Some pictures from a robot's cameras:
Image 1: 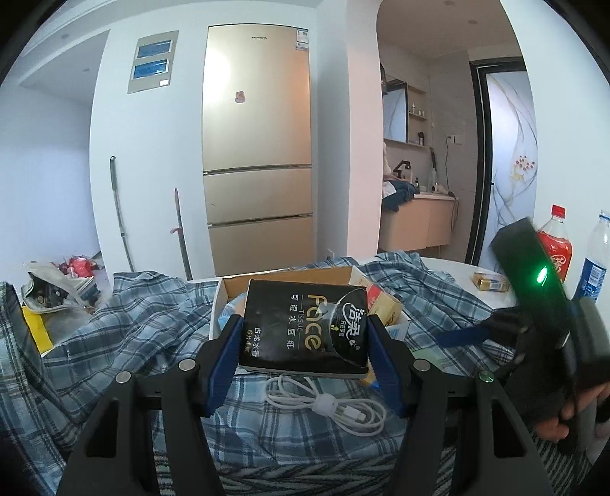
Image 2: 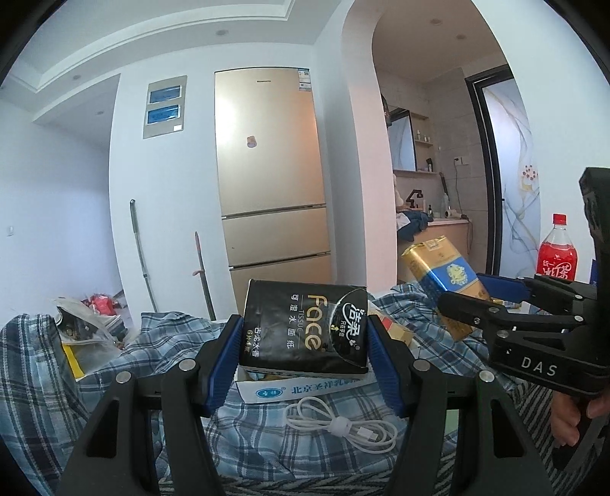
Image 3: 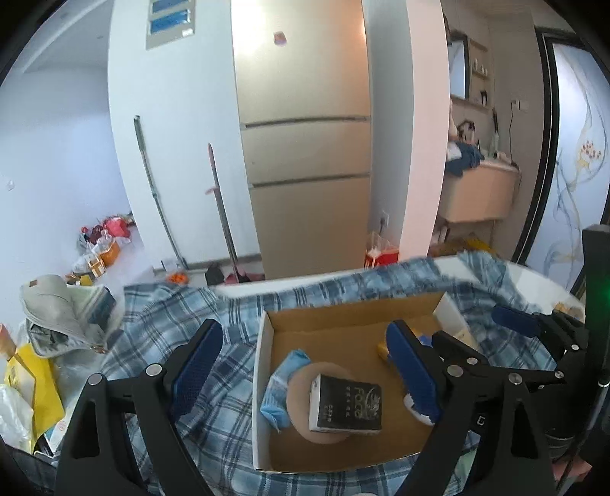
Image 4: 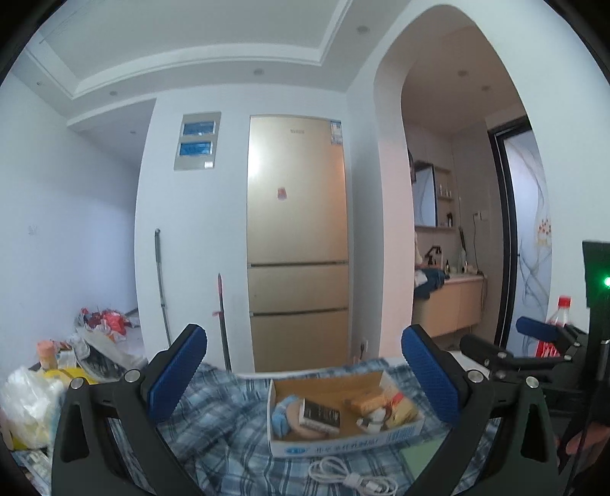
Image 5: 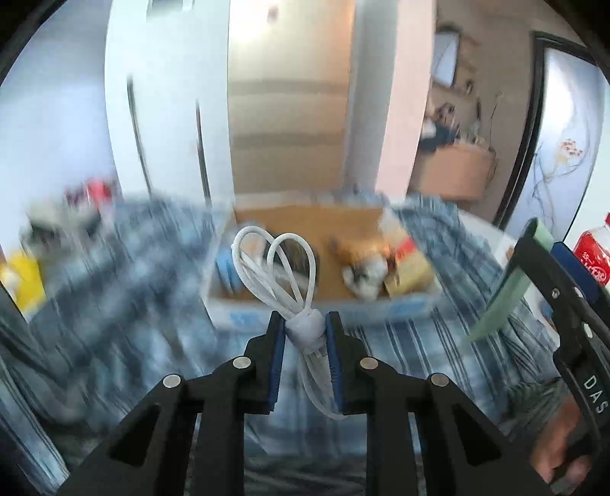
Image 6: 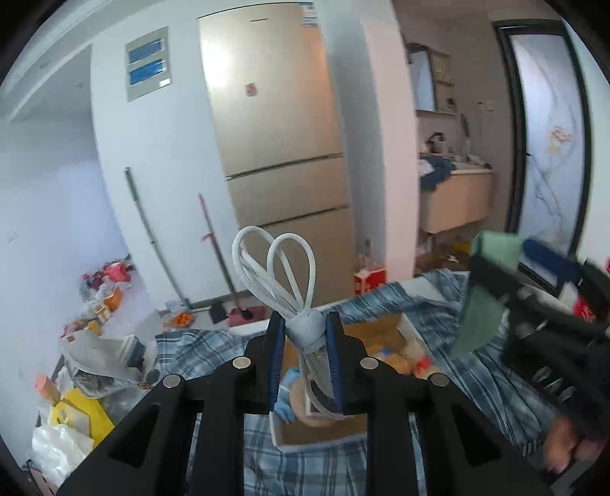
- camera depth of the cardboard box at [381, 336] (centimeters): 39.1
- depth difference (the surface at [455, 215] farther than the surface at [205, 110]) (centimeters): 24.0
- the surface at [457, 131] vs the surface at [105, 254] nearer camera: surface at [457, 131]
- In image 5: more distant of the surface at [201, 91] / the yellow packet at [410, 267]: surface at [201, 91]
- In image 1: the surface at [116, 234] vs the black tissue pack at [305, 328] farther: surface at [116, 234]
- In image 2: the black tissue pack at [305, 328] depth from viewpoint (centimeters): 10.4
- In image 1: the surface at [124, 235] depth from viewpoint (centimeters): 128.9
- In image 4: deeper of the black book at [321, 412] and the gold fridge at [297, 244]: gold fridge
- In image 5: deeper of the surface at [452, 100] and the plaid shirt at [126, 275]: surface at [452, 100]
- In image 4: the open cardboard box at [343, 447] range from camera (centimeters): 25.3
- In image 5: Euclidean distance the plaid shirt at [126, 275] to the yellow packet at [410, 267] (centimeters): 33.7
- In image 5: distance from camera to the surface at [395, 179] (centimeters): 126.5
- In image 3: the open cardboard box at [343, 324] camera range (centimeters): 29.0
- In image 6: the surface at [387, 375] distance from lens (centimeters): 6.6
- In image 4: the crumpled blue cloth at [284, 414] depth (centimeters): 30.8
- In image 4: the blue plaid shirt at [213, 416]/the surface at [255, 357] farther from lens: surface at [255, 357]
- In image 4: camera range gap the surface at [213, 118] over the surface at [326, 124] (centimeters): 34.6
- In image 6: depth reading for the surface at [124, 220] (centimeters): 128.2
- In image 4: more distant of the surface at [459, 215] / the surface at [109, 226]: surface at [109, 226]
